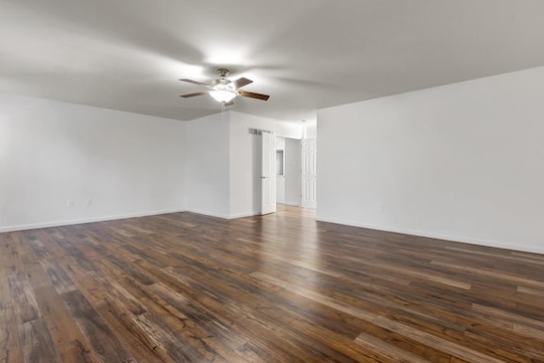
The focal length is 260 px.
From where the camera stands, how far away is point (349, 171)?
5493mm

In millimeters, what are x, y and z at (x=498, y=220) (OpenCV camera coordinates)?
(3382, 568, 3859)

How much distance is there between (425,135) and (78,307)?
5.20 m

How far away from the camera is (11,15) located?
7.79 ft

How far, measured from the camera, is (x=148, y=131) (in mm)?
6913

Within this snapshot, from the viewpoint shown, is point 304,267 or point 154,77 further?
point 154,77

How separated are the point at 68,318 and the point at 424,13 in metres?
3.97

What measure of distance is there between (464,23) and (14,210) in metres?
7.67

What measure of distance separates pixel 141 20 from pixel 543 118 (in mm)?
5134

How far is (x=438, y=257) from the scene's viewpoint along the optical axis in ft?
11.5

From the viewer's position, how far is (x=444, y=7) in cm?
221

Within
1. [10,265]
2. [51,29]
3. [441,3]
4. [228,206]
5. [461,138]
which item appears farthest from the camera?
[228,206]

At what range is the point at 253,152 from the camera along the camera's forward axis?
22.5 ft

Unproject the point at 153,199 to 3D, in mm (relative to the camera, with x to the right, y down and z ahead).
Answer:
(-3178, 461, 7078)

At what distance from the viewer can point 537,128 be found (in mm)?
3534

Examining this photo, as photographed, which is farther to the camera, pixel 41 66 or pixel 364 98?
pixel 364 98

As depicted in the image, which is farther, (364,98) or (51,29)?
(364,98)

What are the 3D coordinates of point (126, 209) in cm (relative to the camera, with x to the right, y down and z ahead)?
(-361, 67, 658)

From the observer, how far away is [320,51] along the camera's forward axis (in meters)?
3.05

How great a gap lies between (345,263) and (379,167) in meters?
2.49

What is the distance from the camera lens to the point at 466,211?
4127 millimetres

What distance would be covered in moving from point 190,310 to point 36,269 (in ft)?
7.68

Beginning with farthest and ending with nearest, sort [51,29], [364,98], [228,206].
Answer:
1. [228,206]
2. [364,98]
3. [51,29]
